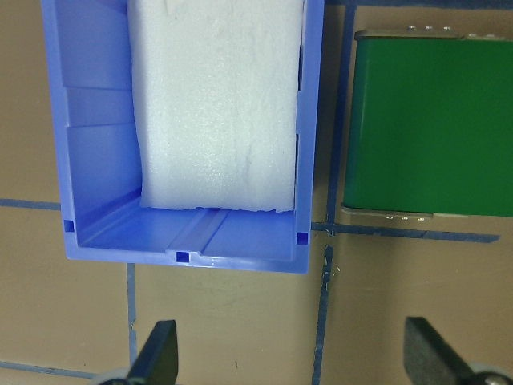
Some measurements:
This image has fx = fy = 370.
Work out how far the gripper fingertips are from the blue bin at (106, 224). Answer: 24.6cm.
